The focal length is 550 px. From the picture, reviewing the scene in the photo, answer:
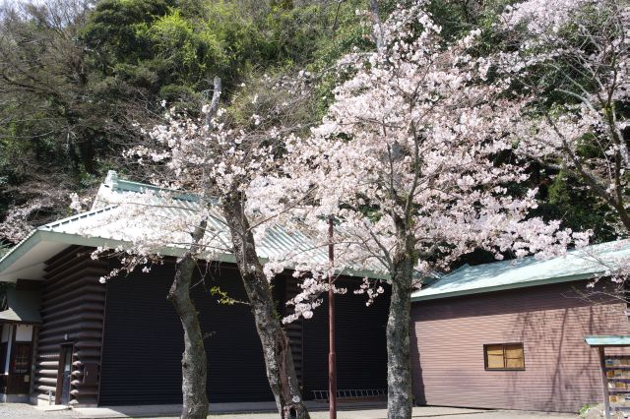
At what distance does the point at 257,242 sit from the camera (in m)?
14.5

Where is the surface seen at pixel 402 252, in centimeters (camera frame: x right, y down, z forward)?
(140, 69, 891)

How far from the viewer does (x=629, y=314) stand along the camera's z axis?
1185 centimetres

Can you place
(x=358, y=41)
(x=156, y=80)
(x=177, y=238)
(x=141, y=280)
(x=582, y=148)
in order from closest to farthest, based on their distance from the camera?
(x=177, y=238) → (x=141, y=280) → (x=582, y=148) → (x=358, y=41) → (x=156, y=80)

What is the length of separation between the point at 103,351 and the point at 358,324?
25.8 feet

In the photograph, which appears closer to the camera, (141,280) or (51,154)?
(141,280)

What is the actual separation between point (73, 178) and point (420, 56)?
21410 mm

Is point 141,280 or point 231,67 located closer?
point 141,280

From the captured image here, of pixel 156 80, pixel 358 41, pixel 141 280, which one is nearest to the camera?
pixel 141 280

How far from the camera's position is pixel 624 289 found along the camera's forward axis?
12.1 m

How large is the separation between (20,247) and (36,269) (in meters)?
3.18

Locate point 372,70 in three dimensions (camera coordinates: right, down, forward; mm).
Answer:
(1027, -2485, 9875)

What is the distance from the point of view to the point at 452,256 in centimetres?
1308

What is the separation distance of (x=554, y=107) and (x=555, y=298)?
762cm

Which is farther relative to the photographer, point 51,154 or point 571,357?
point 51,154

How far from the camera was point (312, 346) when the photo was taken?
54.0ft

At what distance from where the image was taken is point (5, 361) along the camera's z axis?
16984mm

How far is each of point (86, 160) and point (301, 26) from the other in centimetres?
1437

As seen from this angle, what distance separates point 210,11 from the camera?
3297cm

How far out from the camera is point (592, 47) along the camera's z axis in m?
19.1

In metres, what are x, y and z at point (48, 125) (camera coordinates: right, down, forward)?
(-13.10, -4.14, 27.23)

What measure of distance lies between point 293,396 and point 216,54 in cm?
2413

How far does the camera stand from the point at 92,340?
42.7ft
